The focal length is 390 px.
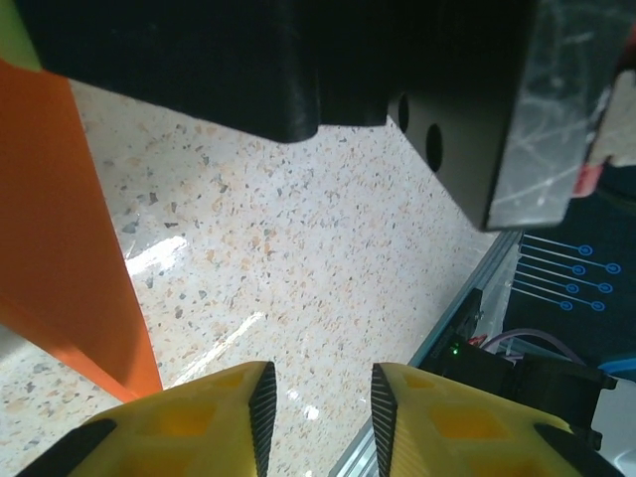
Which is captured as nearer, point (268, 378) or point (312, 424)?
point (268, 378)

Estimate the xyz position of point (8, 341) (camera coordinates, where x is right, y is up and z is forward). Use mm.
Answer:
(-71, -24, 88)

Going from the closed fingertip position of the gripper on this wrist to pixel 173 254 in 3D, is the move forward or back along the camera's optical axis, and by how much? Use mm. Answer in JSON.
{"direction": "forward", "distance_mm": 24}

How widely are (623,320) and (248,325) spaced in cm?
66.2

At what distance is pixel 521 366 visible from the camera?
0.351 metres

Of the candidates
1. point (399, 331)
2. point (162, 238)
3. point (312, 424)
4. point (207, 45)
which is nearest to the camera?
point (207, 45)

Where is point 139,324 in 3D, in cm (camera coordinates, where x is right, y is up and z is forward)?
(-5.2, -2.5, 11.3)

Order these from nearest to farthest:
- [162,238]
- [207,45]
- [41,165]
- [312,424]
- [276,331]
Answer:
[207,45], [41,165], [162,238], [276,331], [312,424]

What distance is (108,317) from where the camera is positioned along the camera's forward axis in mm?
102

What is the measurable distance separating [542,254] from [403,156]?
20.00 inches

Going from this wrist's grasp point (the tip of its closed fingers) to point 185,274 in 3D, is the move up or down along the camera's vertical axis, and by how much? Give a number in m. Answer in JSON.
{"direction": "up", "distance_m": 0.023}

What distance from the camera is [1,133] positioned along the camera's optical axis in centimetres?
7.2

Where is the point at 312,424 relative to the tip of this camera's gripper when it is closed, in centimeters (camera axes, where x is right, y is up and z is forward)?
(-0.4, -7.4, 13.1)

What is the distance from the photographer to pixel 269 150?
136 mm

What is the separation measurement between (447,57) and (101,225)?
0.284 ft

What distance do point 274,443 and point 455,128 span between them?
19.5 centimetres

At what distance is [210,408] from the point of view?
0.226ft

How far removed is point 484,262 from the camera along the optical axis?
18.00 inches

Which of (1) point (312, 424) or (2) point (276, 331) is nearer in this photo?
(2) point (276, 331)

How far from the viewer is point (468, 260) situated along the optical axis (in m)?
0.398

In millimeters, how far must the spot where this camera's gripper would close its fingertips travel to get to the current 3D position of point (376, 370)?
15

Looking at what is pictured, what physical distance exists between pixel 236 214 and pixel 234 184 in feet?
0.035

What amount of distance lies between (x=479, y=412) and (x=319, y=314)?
0.131 metres

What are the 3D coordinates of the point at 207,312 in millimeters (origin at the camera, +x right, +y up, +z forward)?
(-39, -26, 135)

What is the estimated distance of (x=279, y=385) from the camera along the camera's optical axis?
0.603ft

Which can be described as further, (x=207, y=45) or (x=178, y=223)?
(x=178, y=223)

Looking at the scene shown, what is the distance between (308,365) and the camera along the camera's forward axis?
20.0 cm
